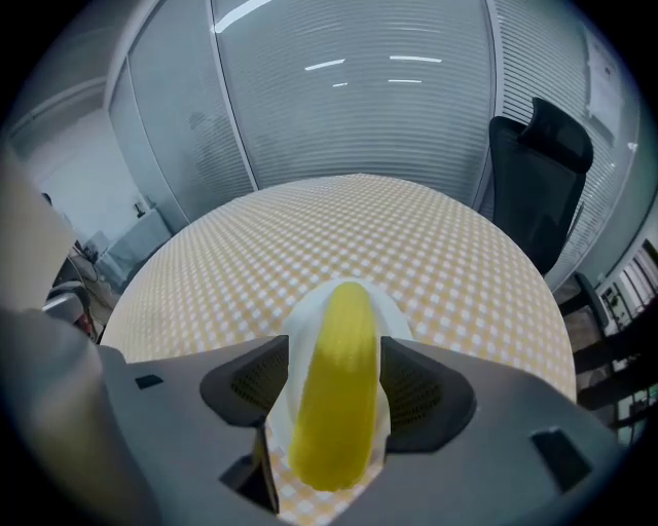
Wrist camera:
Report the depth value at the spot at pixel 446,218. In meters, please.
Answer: 0.267
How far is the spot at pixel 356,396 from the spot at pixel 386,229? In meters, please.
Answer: 0.246
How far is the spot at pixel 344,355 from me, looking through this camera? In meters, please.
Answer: 0.094
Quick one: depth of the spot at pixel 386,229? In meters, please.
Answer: 0.262
